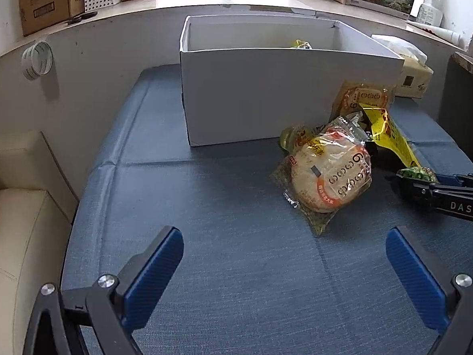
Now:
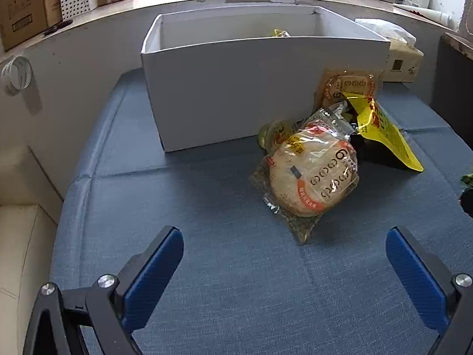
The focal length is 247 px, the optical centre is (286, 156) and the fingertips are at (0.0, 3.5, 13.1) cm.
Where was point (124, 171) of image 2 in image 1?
[149, 161]
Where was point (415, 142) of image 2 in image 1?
[421, 154]
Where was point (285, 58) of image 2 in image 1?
[307, 69]
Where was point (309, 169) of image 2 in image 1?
[328, 169]
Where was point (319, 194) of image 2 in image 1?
[336, 191]
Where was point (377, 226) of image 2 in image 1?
[384, 225]
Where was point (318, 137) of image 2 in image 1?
[337, 141]
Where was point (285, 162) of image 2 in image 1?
[307, 162]
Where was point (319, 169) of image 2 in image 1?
[337, 170]
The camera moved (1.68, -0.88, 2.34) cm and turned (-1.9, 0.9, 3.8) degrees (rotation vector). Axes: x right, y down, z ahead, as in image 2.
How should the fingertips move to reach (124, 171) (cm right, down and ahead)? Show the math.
Same point in image 1: (149, 161)
Lens distortion: too large to triangulate
Depth: about 23.4 cm
Right of the camera: about -18.1 cm
Down from the camera: about 1.7 cm
Offset = (right, down, depth) - fingertips = (-18.1, 1.7, 23.4) - (0.0, 3.5, 13.1) = (-18.1, -1.8, 10.3) cm
Between the fingers? no
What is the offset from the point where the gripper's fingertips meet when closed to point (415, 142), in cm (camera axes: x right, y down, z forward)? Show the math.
Same point in image 1: (421, 154)
Lens distortion: too large to triangulate
Depth: about 31.7 cm
Right of the camera: about 18.5 cm
Down from the camera: about -2.0 cm
Offset = (right, down, depth) - fingertips = (18.5, -2.0, 31.7) - (0.0, 3.5, 13.1) = (18.5, -5.5, 18.6) cm
Between the fingers? no
